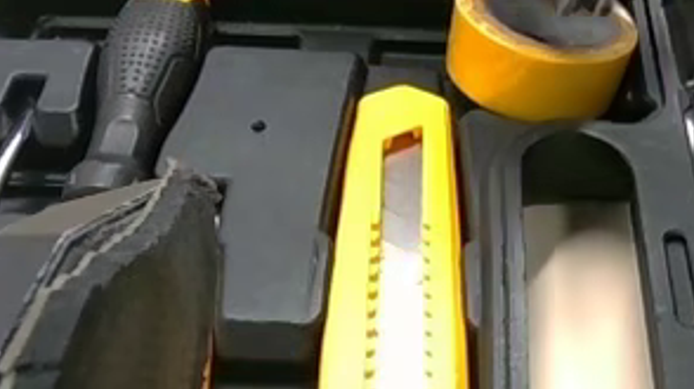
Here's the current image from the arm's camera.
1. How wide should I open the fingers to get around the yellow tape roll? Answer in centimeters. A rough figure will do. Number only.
4
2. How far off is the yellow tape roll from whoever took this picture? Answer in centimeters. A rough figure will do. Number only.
22
